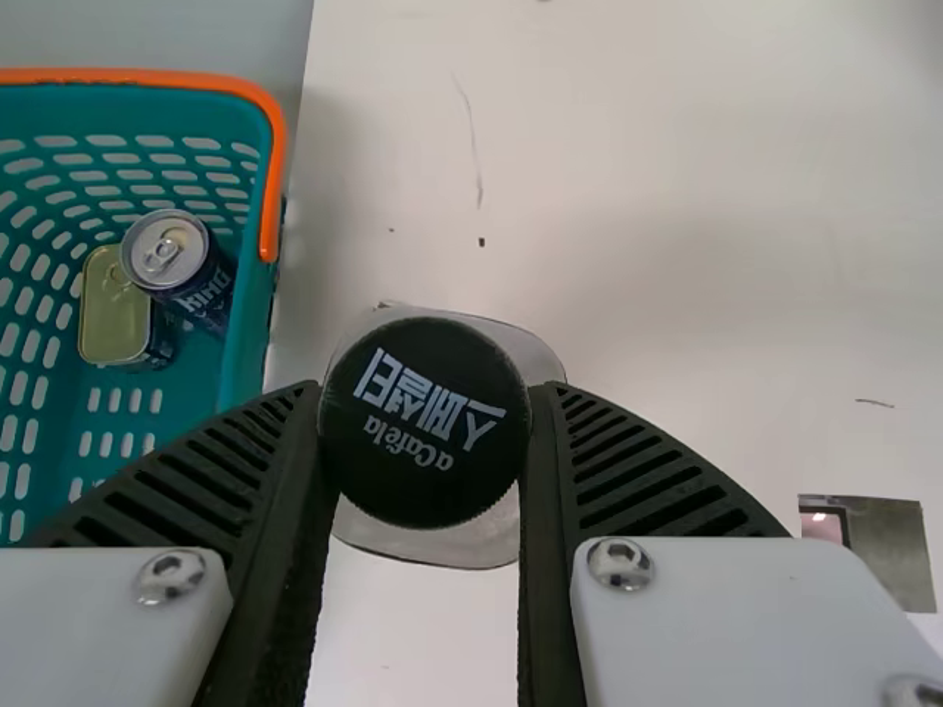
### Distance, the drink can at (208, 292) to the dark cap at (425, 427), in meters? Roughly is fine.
Best guess: 0.31m.

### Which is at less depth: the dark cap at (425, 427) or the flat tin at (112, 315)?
The dark cap is the nearer one.

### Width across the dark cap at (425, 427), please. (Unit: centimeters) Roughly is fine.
I'd say 4cm.

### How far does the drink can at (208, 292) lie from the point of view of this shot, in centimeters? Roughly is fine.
Close to 37cm.

